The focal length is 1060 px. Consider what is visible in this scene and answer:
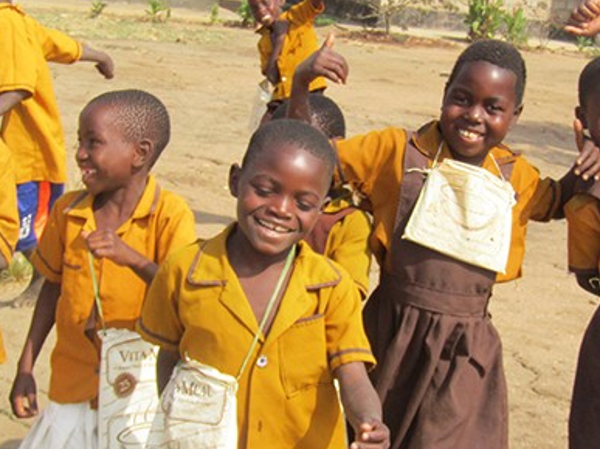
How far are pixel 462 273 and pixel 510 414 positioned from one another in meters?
1.63

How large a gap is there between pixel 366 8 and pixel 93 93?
10.8m

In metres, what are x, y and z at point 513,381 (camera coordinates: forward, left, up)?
(4.51, -0.91, -0.67)

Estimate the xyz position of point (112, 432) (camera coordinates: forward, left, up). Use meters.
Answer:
(2.50, 0.44, -0.49)

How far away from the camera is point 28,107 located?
4237 millimetres

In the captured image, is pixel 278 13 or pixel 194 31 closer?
pixel 278 13

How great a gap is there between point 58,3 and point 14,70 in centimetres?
1561

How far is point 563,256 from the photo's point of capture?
20.8ft

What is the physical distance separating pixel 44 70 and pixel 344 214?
1.97 meters

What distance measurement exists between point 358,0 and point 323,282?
18.2 m

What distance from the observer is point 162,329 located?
7.70 ft

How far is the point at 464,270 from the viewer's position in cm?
274

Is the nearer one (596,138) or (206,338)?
(206,338)

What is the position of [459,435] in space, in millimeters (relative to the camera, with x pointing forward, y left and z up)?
(2823, -427, -566)

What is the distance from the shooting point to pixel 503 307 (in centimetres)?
538

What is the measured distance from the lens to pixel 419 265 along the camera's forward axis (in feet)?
9.03

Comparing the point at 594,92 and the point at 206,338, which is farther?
the point at 594,92

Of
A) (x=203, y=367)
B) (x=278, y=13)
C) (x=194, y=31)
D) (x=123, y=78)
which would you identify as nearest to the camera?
(x=203, y=367)

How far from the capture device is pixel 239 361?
89.3 inches

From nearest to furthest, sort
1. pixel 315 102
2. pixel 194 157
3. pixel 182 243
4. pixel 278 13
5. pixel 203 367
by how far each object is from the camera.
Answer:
1. pixel 203 367
2. pixel 182 243
3. pixel 315 102
4. pixel 278 13
5. pixel 194 157

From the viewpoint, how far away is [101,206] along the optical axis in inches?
106

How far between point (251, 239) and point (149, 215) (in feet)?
1.64

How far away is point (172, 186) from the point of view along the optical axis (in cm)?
722
